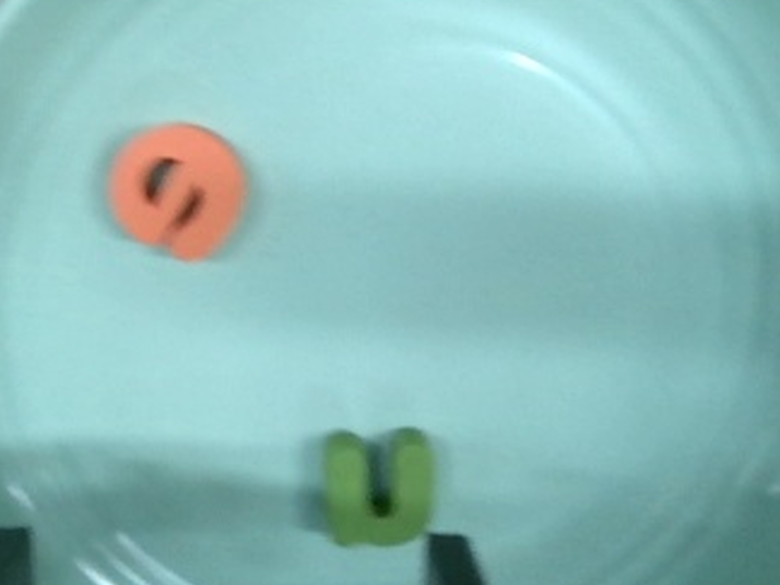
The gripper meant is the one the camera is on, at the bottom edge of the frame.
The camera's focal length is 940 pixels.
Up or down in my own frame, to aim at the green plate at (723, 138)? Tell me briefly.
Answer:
Camera frame says up.
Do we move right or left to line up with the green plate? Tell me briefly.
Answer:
Right, I think.
